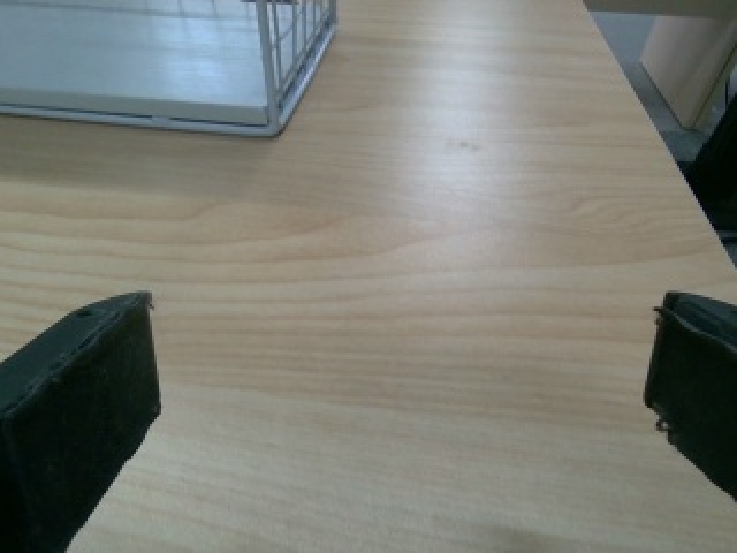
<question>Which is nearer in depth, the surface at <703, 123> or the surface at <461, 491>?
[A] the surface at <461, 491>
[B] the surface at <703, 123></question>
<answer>A</answer>
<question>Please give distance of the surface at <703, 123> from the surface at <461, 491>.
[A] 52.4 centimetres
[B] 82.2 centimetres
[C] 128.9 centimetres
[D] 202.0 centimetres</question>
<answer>D</answer>
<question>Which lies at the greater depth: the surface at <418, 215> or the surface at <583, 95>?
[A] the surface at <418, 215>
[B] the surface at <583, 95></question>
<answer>B</answer>
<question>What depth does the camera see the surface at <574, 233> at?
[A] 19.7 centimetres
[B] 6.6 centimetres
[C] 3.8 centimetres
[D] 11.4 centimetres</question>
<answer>A</answer>
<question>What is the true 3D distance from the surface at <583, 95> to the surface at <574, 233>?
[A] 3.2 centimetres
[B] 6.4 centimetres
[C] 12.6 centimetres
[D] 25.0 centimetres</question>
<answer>C</answer>
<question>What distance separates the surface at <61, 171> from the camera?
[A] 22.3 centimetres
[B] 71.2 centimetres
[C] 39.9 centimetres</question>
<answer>A</answer>
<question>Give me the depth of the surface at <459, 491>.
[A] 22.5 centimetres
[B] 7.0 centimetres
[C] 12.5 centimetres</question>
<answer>C</answer>
